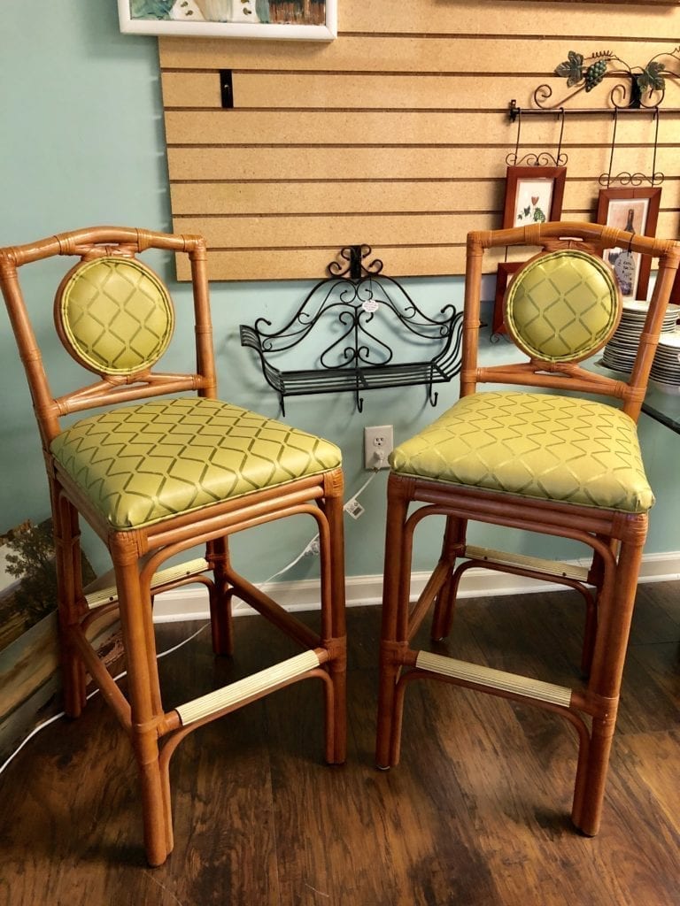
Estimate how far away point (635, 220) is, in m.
1.689
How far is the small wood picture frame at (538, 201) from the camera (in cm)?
164.9
